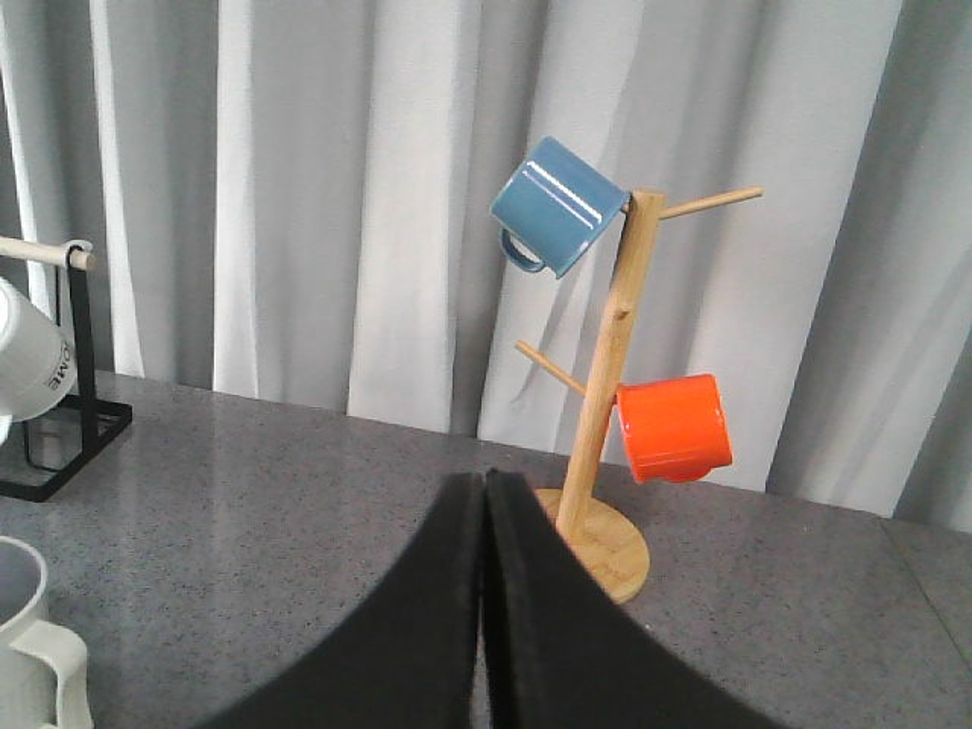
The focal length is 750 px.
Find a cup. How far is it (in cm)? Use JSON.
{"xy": [558, 204], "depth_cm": 47.1}
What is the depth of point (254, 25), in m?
0.59
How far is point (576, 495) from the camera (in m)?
0.57
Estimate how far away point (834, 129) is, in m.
0.57
